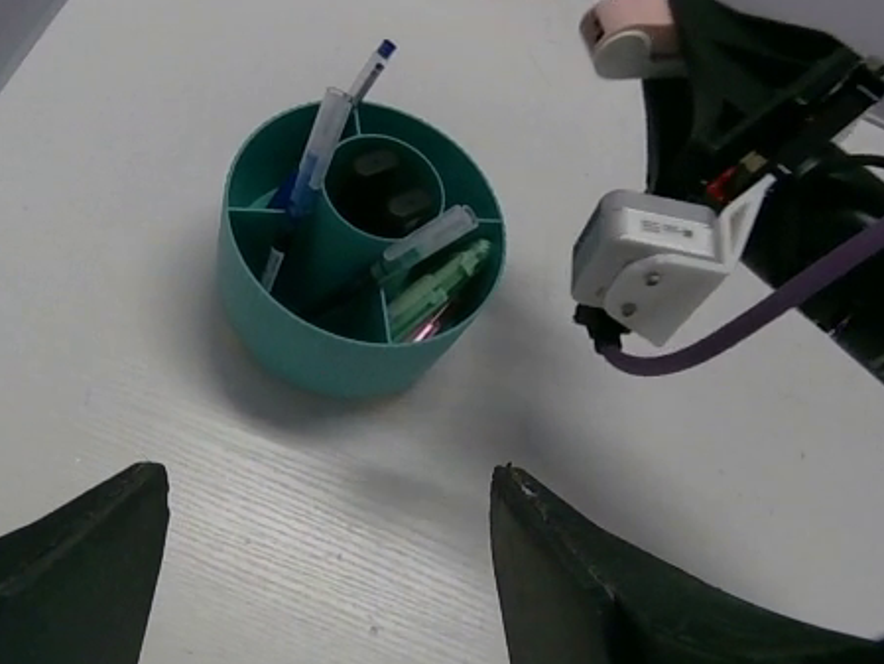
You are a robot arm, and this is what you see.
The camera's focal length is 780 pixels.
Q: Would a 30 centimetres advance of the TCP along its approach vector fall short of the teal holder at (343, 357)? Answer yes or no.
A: no
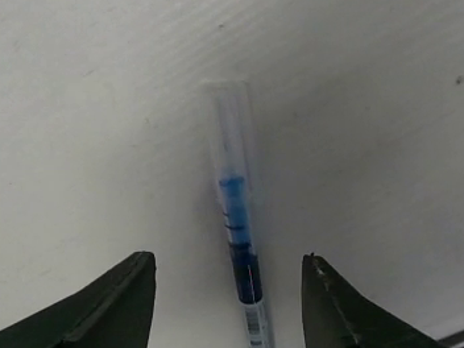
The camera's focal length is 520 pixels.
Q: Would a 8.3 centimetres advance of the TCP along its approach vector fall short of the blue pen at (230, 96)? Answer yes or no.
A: no
